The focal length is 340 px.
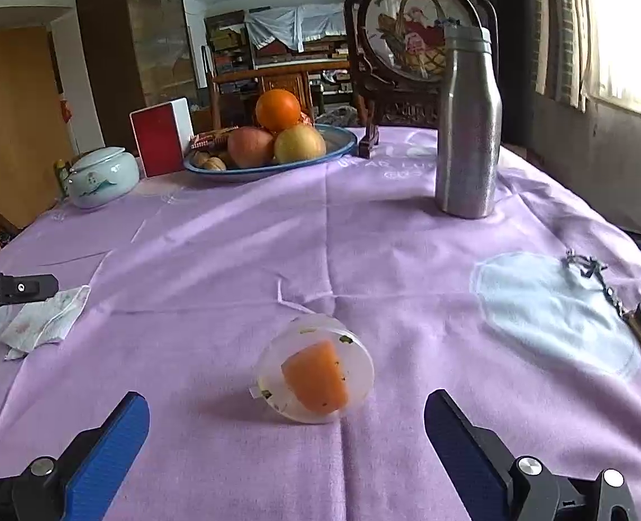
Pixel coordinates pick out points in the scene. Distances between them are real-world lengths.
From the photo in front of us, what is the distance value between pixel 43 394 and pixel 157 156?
1.736 ft

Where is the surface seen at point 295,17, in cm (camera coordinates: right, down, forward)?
(-27.6, -365.9, 419.3)

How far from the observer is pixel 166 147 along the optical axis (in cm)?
58.5

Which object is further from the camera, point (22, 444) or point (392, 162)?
point (392, 162)

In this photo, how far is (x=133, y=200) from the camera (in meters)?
0.489

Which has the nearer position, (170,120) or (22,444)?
(22,444)

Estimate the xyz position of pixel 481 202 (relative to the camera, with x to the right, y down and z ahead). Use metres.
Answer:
(0.177, -0.066, 0.345)

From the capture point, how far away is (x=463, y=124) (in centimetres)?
31.5

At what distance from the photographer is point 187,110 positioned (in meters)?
0.610

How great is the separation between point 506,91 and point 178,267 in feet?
5.674

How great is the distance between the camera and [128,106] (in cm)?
199.9

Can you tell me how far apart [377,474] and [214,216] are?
1.070 feet

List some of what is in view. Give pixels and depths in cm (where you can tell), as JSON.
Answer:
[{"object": "small clear plastic cup", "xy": [315, 368]}, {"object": "steel bottle", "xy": [468, 125], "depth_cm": 31.4}, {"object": "white lidded jar", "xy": [99, 178], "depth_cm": 46.9}, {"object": "red box", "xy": [159, 135], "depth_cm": 57.2}]

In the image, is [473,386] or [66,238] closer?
[473,386]

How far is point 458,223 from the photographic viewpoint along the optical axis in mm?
341

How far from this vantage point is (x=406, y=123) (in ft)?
1.885

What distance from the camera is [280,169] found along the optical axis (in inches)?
18.99

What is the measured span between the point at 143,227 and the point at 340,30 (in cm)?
522.0
